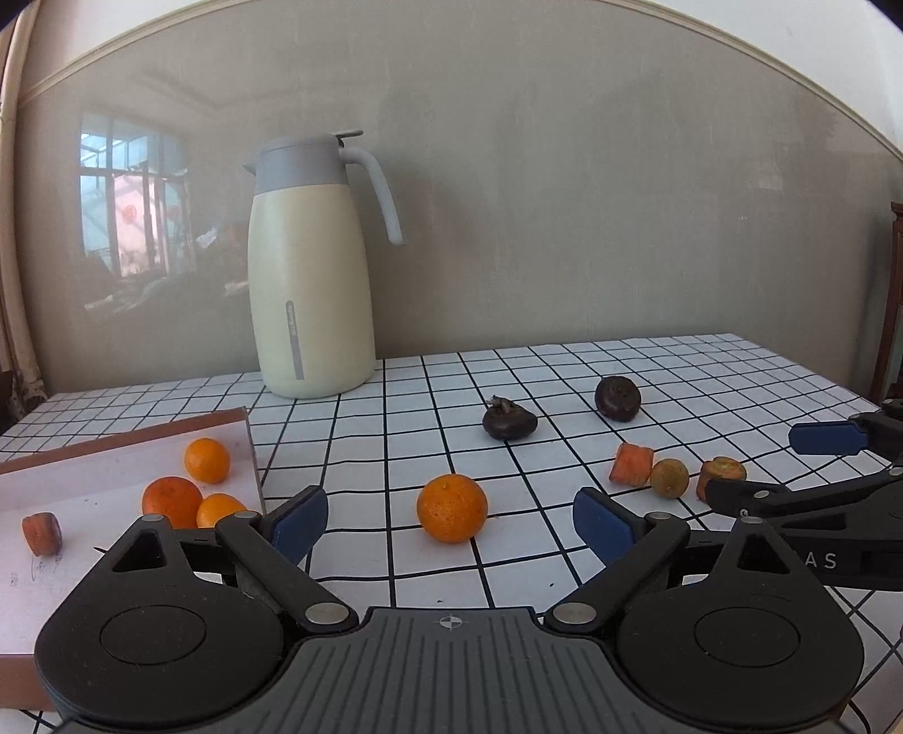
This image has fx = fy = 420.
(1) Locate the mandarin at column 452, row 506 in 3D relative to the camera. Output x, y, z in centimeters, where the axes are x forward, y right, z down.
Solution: [22.0, 0.1, 6.2]
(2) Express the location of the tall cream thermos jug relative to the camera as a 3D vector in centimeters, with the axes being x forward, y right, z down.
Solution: [38.5, -13.7, -10.2]
